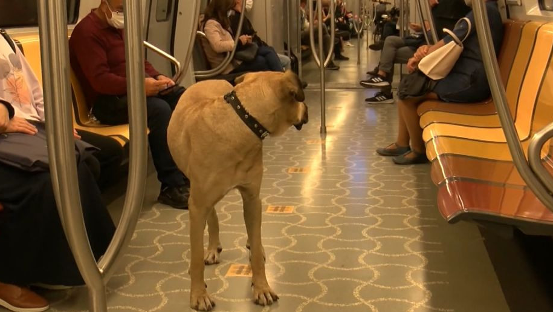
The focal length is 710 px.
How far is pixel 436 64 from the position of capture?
15.5 feet

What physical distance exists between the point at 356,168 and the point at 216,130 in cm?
266

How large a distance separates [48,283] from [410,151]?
11.0 feet

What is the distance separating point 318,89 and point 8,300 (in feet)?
25.5

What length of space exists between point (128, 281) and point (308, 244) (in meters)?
0.94

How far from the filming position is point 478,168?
117 inches

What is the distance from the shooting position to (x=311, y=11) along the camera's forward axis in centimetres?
643

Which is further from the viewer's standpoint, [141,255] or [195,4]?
[195,4]

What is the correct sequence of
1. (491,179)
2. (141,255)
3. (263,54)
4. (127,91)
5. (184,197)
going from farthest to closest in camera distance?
(263,54), (184,197), (141,255), (491,179), (127,91)

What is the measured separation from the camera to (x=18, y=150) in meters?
2.86

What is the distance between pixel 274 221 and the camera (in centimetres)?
399

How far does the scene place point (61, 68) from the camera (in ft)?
4.43

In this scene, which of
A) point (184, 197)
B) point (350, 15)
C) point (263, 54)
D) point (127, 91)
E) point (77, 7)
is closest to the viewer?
point (127, 91)

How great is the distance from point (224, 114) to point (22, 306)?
114 centimetres

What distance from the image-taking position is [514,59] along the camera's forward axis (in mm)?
4335

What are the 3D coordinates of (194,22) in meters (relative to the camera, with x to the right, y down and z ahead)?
(-0.57, -0.93, 4.91)

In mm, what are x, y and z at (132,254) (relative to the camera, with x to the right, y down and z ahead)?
(-719, 490, 3486)

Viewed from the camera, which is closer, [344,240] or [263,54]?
[344,240]

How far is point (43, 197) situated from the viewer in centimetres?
283

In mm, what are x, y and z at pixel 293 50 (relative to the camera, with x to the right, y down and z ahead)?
(275, -1719, 11523)

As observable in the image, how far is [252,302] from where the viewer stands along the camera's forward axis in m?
2.90

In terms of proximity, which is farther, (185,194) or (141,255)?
(185,194)

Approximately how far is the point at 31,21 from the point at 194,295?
273 cm
